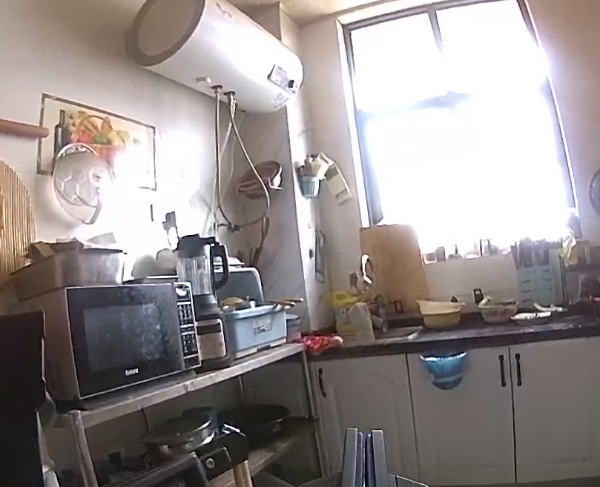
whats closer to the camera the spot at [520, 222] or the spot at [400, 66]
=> The spot at [520, 222].
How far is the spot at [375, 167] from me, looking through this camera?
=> 2.56m.
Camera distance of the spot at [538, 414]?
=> 1.48m.
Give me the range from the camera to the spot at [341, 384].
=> 1.85m.
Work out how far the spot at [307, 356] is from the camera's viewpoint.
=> 1.90m.
